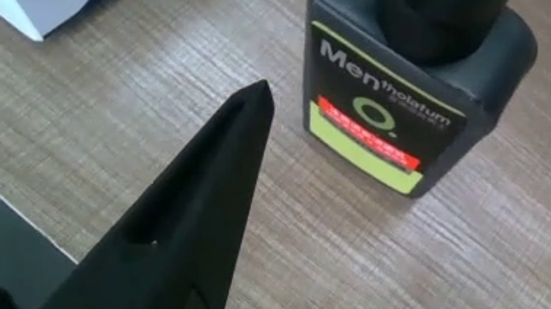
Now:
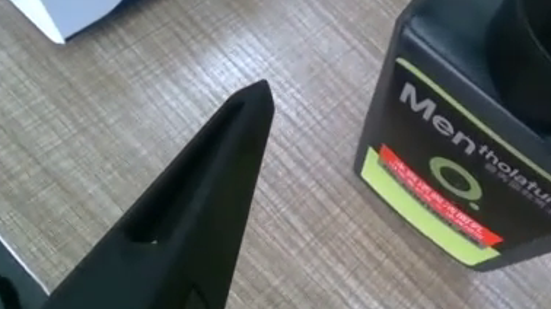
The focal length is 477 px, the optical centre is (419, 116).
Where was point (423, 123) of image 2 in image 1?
[340, 70]
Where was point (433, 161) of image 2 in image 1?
[355, 101]
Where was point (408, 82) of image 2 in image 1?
[324, 39]
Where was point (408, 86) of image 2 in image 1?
[324, 42]
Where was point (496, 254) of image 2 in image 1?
[420, 176]
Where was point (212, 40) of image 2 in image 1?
[171, 28]
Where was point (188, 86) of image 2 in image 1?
[155, 69]
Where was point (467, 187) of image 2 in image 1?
[382, 118]
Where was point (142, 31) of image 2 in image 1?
[109, 25]
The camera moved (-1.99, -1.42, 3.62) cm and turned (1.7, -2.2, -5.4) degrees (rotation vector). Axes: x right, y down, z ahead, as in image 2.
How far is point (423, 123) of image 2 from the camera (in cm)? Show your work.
Match in image 1: (340, 70)
Lens distortion: small
Corrected for the turn = (340, 70) rotated by (-1.7, 2.2, 5.4) degrees = (363, 78)
Disparity in x = 363 - 423 = -60 px
Pixels from centre = 363 - 419 = -56 px
Depth = (focal length × move right - pixels from centre × move ahead) / disparity = (477 × (-1.99) - (-56) × 3.62) / (-60) = (-949.23 - (-202.72)) / (-60) = -746.51 / (-60) = 12.4 cm
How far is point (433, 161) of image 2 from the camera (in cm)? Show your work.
Match in image 1: (355, 101)
Lens distortion: small
Corrected for the turn = (355, 101) rotated by (-1.7, 2.2, 5.4) degrees = (375, 110)
Disparity in x = 375 - 433 = -58 px
Pixels from centre = 375 - 419 = -44 px
Depth = (focal length × move right - pixels from centre × move ahead) / disparity = (477 × (-1.99) - (-44) × 3.62) / (-58) = (-949.23 - (-159.28)) / (-58) = -789.95 / (-58) = 13.6 cm
